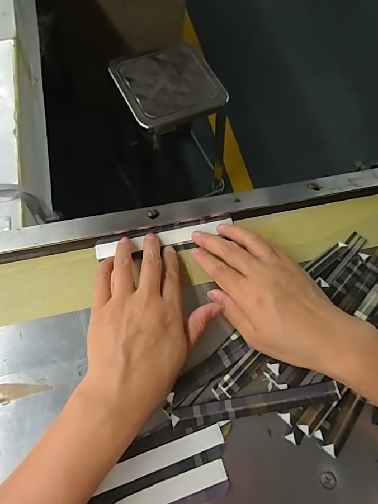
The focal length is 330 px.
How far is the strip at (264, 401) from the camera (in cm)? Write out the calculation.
Opposite edges: (171, 418), (337, 388)
True size ≈ 14.3 cm
Size in pixels = sqrt((337 - 171)^2 + (418 - 388)^2) = 169 px
Distance = focal length * true size / size in pixels = 330 * 14.3 / 169 = 27.9 cm
